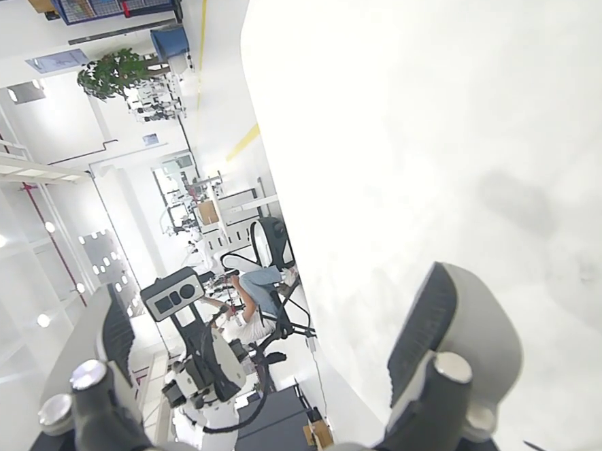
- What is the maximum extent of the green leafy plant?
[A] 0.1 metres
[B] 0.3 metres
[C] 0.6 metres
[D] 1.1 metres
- D
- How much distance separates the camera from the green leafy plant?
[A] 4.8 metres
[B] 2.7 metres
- A
